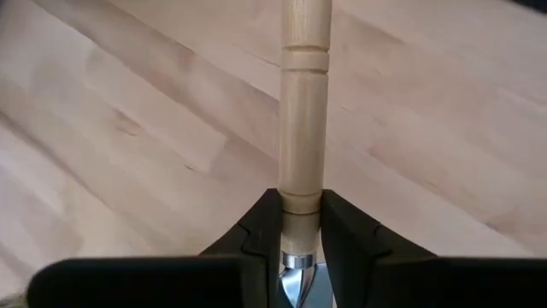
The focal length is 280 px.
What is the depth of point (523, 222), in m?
0.198
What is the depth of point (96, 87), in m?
0.301
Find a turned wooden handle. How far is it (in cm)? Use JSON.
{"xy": [295, 88], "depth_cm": 9.1}
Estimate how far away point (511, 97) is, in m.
0.203
